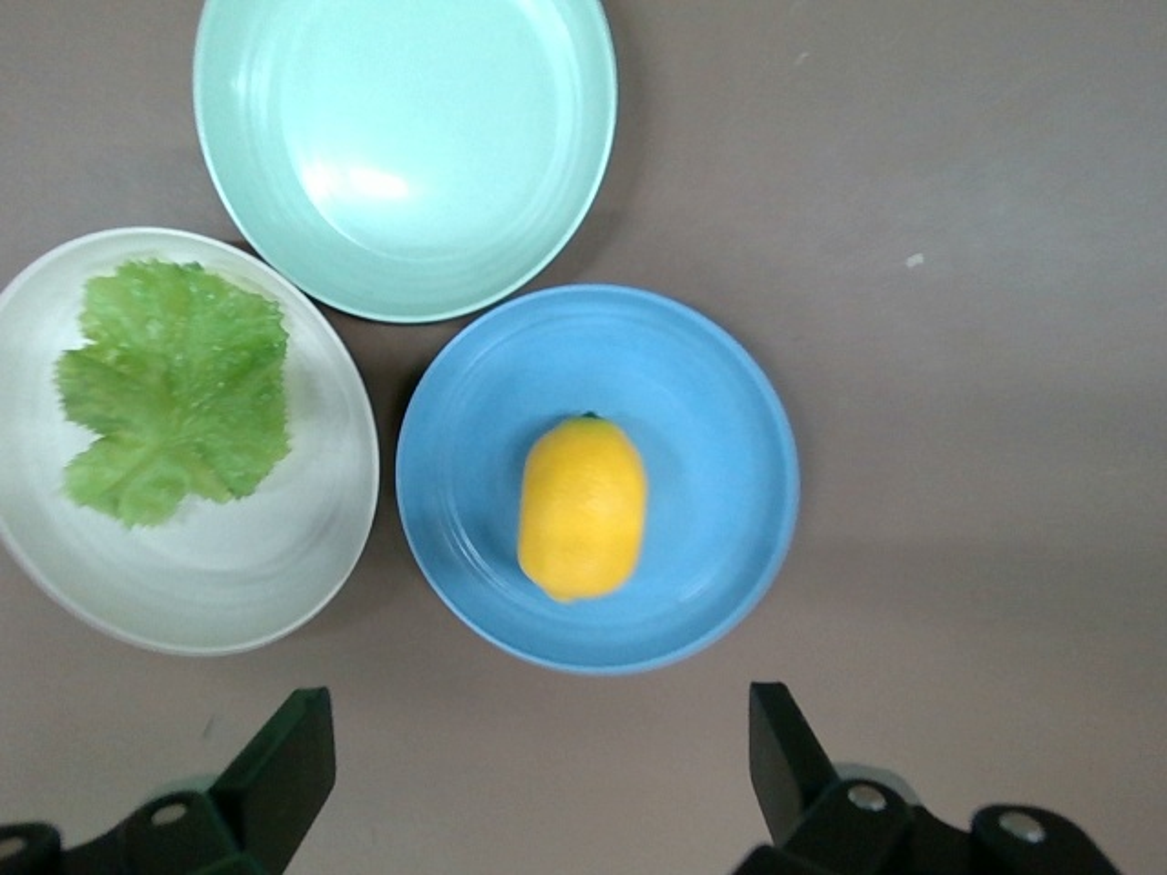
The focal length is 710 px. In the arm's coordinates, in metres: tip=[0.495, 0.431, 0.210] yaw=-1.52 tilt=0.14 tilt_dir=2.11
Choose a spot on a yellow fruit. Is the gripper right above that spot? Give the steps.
Yellow fruit: at (586, 483)
Spot straight below the gripper: (601, 517)
Gap right in the image ≈ -0.007 m
Gap up in the image ≈ 0.014 m
Image right, in the arm's axes = (cos(yaw), sin(yaw)) = (cos(-1.52), sin(-1.52)) = (0.051, -0.999)
Image up, in the arm's axes = (-sin(yaw), cos(yaw)) = (0.999, 0.051)
Move = gap right × image right + gap up × image up = -0.007 × (0.051, -0.999) + 0.014 × (0.999, 0.051) = (0.014, 0.008) m
Target = tip + move = (0.495, 0.431) + (0.014, 0.008) = (0.509, 0.439) m
Distance to move = √(0.014² + 0.008²) = 0.016 m
Lined up (within 0.02 m)? 0.016 < 0.02, so yes
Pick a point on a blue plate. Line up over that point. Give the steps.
Blue plate: at (629, 356)
Spot straight below the gripper: (601, 517)
Gap right in the image ≈ 0.009 m
Gap up in the image ≈ 0.066 m
Image right, in the arm's axes = (cos(yaw), sin(yaw)) = (cos(-1.52), sin(-1.52)) = (0.051, -0.999)
Image up, in the arm's axes = (-sin(yaw), cos(yaw)) = (0.999, 0.051)
Move = gap right × image right + gap up × image up = 0.009 × (0.051, -0.999) + 0.066 × (0.999, 0.051) = (0.066, -0.006) m
Target = tip + move = (0.495, 0.431) + (0.066, -0.006) = (0.561, 0.425) m
Distance to move = √(0.066² + (-0.006)²) = 0.066 m
Already lined up (within 0.02 m)? 0.066 ≥ 0.02, so no
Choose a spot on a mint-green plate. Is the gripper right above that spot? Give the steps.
Mint-green plate: at (407, 150)
Spot straight below the gripper: (601, 517)
Gap right in the image ≈ -0.096 m
Gap up in the image ≈ 0.165 m
Image right, in the arm's axes = (cos(yaw), sin(yaw)) = (cos(-1.52), sin(-1.52)) = (0.051, -0.999)
Image up, in the arm's axes = (-sin(yaw), cos(yaw)) = (0.999, 0.051)
Move = gap right × image right + gap up × image up = -0.096 × (0.051, -0.999) + 0.165 × (0.999, 0.051) = (0.160, 0.104) m
Target = tip + move = (0.495, 0.431) + (0.160, 0.104) = (0.655, 0.535) m
Distance to move = √(0.160² + 0.104²) = 0.191 m
Lined up (within 0.02 m)? 0.191 ≥ 0.02, so no
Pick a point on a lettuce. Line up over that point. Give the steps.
Lettuce: at (175, 378)
Spot straight below the gripper: (601, 517)
Gap right in the image ≈ -0.209 m
Gap up in the image ≈ 0.059 m
Image right, in the arm's axes = (cos(yaw), sin(yaw)) = (cos(-1.52), sin(-1.52)) = (0.051, -0.999)
Image up, in the arm's axes = (-sin(yaw), cos(yaw)) = (0.999, 0.051)
Move = gap right × image right + gap up × image up = -0.209 × (0.051, -0.999) + 0.059 × (0.999, 0.051) = (0.048, 0.212) m
Target = tip + move = (0.495, 0.431) + (0.048, 0.212) = (0.543, 0.643) m
Distance to move = √(0.048² + 0.212²) = 0.217 m
Already lined up (within 0.02 m)? 0.217 ≥ 0.02, so no
